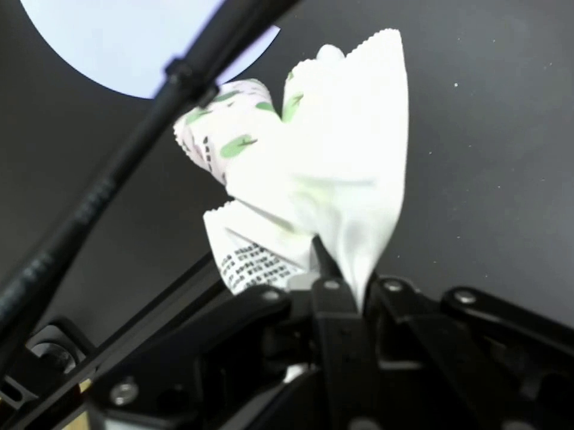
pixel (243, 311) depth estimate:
112 millimetres
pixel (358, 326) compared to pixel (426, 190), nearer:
pixel (358, 326)
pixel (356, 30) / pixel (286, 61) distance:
63 millimetres
